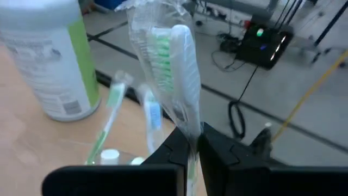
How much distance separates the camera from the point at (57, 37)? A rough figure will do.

0.23 metres.

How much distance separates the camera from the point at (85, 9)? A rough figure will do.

2.53 metres.

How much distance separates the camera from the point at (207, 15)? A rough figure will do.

2.50 metres.

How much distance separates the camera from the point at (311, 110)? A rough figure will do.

1.78 metres.

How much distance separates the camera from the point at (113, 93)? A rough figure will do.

0.20 metres.

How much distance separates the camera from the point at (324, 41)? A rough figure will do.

2.67 metres.

